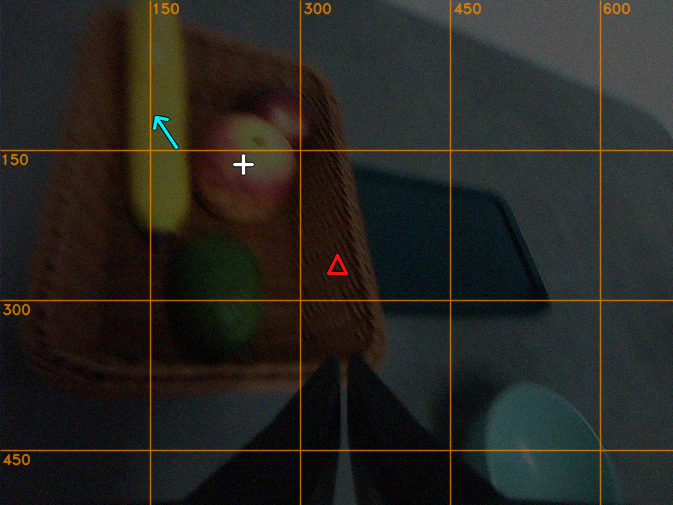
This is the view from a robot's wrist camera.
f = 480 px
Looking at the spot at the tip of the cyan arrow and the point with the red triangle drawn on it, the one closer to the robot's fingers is the point with the red triangle drawn on it.
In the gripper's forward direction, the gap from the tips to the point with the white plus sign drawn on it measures 8.3 inches.
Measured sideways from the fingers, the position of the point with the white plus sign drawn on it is 2.7 inches to the left.
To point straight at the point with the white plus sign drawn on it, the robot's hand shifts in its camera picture up.
